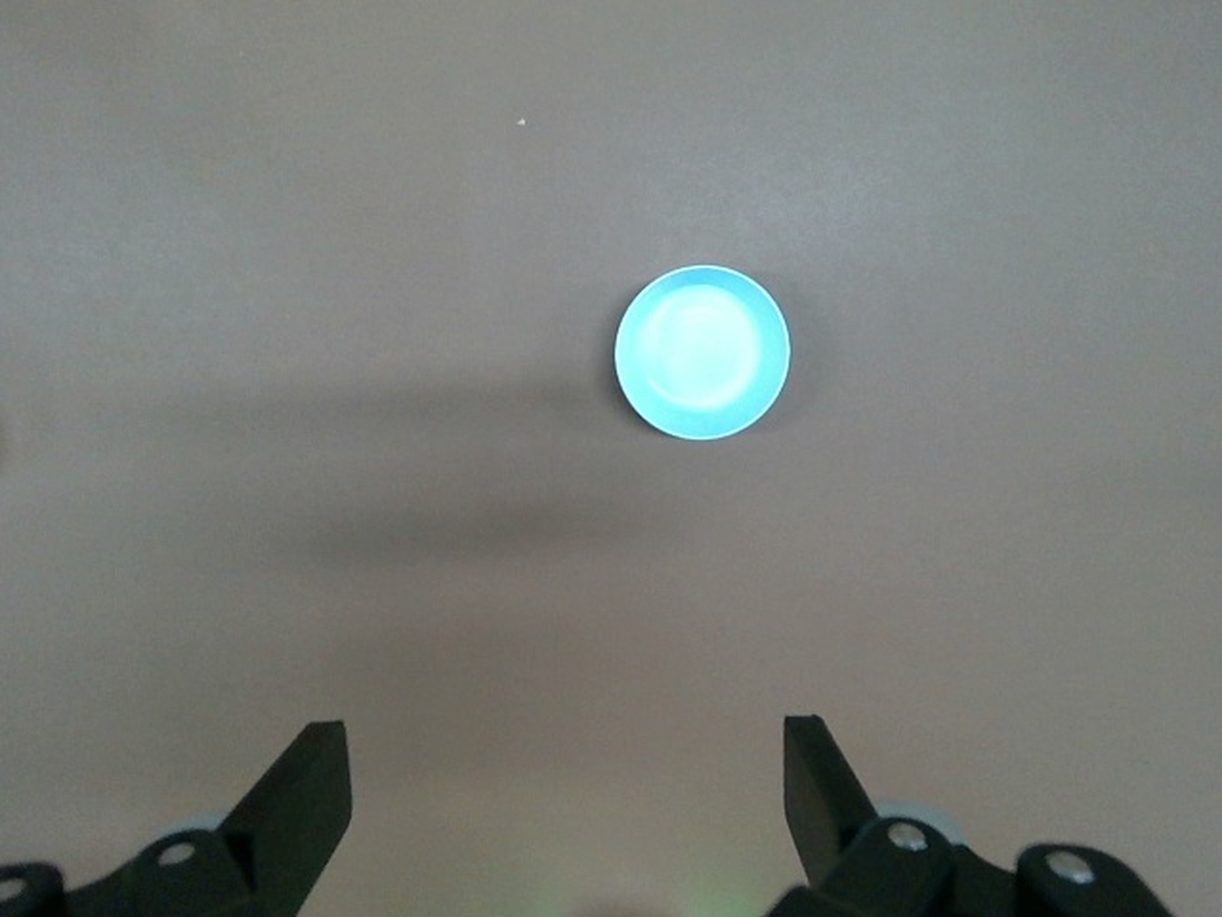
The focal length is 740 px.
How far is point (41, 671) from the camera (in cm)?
63.8
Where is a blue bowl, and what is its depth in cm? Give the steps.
Position in the image: (705, 356)
Endpoints: (613, 353), (791, 353)
Apparent span = 791 − 613 = 178 px
Real span ≈ 12.6 cm
Depth = focal length × real span ÷ apparent span = 740 × 12.6 ÷ 178 = 52.4 cm
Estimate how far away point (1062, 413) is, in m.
0.54
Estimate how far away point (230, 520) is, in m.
0.60
